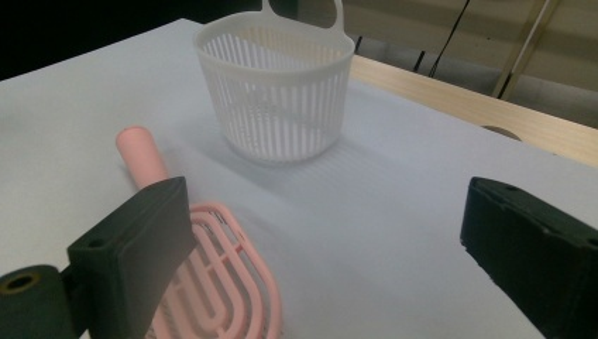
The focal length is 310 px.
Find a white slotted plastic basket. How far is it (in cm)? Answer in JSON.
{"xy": [275, 60], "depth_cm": 30.7}
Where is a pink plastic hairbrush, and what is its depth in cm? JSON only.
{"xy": [220, 300], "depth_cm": 16.1}
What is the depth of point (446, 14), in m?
1.223
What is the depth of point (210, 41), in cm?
27.8
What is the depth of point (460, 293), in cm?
18.8
